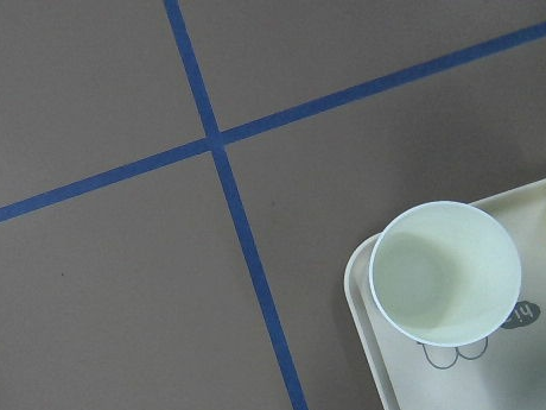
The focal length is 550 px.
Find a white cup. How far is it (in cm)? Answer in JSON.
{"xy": [444, 264], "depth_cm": 36.5}
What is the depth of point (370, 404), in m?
0.371
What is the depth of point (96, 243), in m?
0.395
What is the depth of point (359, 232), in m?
0.377
